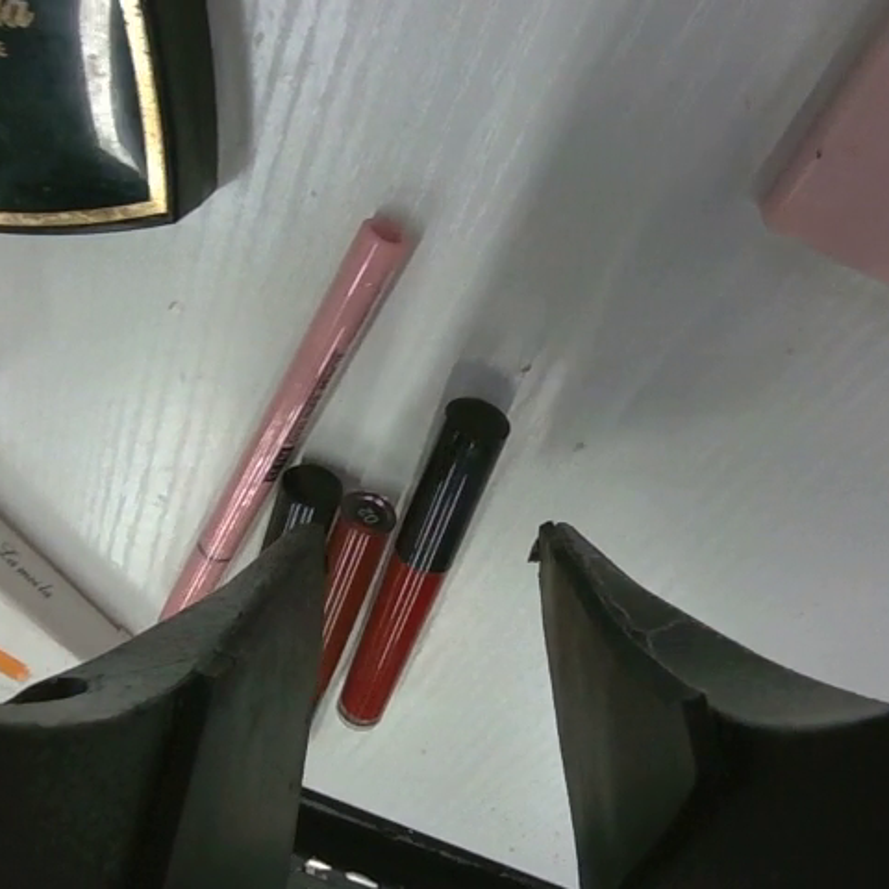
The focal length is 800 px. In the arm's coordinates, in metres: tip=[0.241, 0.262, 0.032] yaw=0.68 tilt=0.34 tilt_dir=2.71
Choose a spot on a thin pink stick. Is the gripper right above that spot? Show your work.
Thin pink stick: pixel (380, 245)
Going straight down, the gripper lands at: (441, 494)
Error right in the picture ≈ -0.011 m
Error up in the picture ≈ 0.050 m
Picture right, in the arm's axes = (cos(yaw), sin(yaw)) = (cos(0.68), sin(0.68)) = (0.778, 0.629)
Picture up, in the arm's axes = (-sin(yaw), cos(yaw)) = (-0.629, 0.778)
Move = error right * picture right + error up * picture up = -0.011 * (0.778, 0.629) + 0.050 * (-0.629, 0.778) = (-0.040, 0.032) m
New position = tip + move = (0.241, 0.262) + (-0.040, 0.032) = (0.201, 0.294) m
Distance to move = sqrt((-0.040)^2 + 0.032^2) = 0.051 m
Lined up (within 0.02 m)? 0.051 >= 0.02, so no
